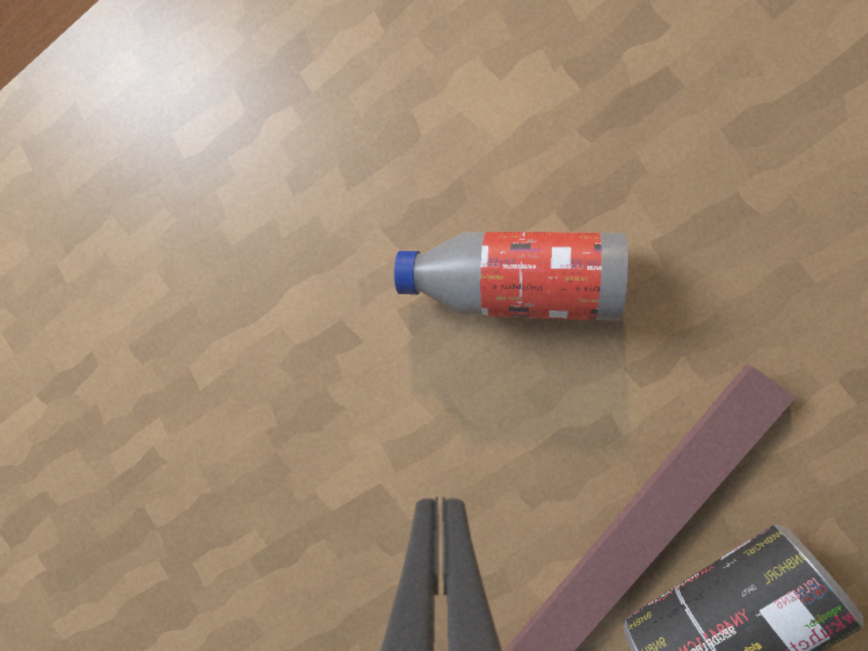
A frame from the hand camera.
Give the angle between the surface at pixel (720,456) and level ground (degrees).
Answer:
Approx. 0°
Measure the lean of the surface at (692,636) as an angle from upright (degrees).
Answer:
Approx. 50°
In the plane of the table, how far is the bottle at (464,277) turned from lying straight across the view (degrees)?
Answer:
Approx. 2°
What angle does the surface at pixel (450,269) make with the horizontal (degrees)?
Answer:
Approx. 27°
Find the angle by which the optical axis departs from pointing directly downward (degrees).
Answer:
Approx. 12°
